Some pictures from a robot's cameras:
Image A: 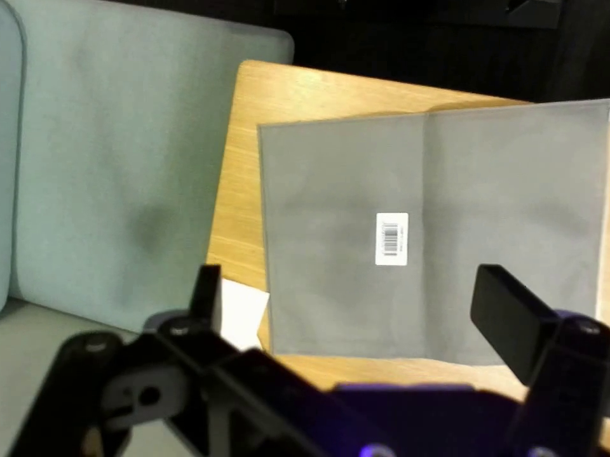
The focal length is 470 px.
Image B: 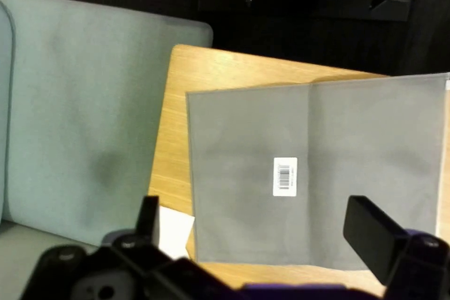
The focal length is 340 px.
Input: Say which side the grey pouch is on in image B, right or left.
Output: right
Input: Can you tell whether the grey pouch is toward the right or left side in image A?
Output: right
